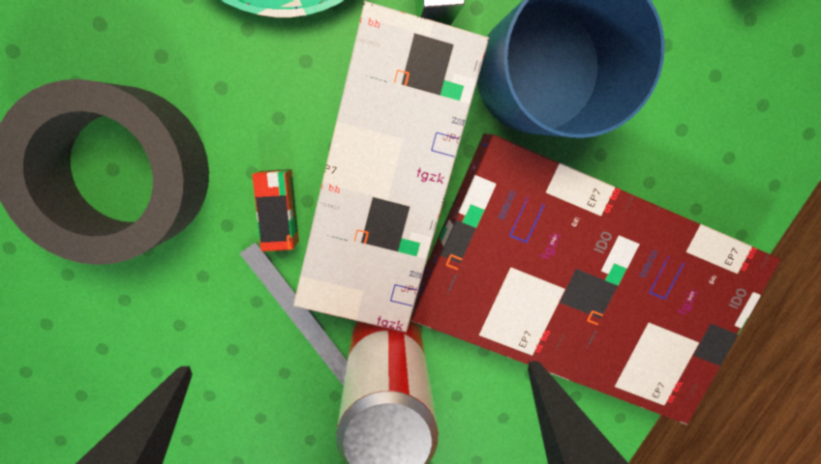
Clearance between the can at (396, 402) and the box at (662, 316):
0.5cm
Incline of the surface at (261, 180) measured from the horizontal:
1 degree
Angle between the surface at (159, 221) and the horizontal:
0 degrees
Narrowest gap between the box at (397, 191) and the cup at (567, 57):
0.4cm
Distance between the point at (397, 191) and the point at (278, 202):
8.5cm
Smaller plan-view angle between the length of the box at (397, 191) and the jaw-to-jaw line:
75 degrees
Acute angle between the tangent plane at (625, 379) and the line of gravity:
90 degrees
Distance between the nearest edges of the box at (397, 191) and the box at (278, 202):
1.2cm
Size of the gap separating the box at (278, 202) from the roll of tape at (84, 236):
3.6cm
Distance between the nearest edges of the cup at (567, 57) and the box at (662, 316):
1.0cm
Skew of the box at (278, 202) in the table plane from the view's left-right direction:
87 degrees
